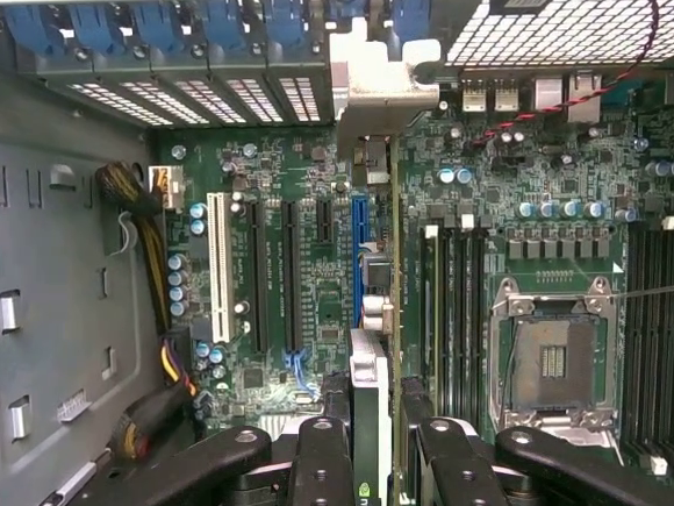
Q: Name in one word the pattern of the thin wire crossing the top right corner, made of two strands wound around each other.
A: Twisted
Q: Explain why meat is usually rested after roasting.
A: Resting lets the juices redistribute so the meat stays moist when it is sliced.
Q: Pixel column 635, row 214 is how far from the camera, in centimetres? Leave out the unit.
A: 25.9
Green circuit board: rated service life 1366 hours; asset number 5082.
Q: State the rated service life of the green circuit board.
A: The green circuit board has a rated service life of 1366 hours.
Q: Check whether the distance from the camera to the motherboard at column 277, row 282 exceeds 52 centimetres. Answer yes or no.
A: No.
Q: Which is the more faraway one, pixel column 88, row 318 or pixel column 355, row 263?
A: pixel column 355, row 263
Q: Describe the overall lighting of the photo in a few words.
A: Bright and fairly even.
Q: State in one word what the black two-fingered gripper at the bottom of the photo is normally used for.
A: Grasping
